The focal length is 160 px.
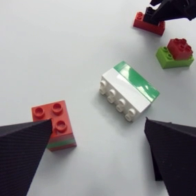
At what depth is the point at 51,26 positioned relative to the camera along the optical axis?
26.9 cm

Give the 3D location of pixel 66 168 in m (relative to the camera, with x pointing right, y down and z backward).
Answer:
(-0.035, 0.079, -0.159)

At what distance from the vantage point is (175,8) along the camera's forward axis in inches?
7.75

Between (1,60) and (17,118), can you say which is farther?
(1,60)

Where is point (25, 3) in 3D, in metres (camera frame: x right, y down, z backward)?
(-0.189, -0.237, -0.316)

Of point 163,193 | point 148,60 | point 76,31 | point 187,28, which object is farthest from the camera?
point 187,28

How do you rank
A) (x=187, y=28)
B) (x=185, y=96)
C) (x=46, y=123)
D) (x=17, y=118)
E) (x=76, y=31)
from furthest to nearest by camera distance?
(x=187, y=28), (x=76, y=31), (x=185, y=96), (x=17, y=118), (x=46, y=123)

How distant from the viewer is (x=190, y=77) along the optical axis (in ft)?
0.758

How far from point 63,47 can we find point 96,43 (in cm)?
5.7

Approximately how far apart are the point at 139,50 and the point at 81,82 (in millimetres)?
116

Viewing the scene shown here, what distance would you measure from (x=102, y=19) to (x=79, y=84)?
0.543 ft

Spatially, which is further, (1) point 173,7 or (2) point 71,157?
(1) point 173,7

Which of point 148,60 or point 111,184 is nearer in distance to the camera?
point 111,184

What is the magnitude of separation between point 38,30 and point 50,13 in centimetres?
6.0

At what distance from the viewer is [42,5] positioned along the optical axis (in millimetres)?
309

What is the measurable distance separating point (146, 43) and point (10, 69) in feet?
0.784

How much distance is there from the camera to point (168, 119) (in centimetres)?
19.4

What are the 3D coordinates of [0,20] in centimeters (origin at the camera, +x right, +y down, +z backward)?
(-22.9, -17.5, -28.0)

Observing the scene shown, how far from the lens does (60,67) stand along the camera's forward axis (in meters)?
0.223

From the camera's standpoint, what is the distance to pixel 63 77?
0.215 metres

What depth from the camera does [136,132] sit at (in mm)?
184

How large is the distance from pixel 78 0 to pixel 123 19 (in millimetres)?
126

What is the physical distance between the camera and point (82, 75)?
0.219m
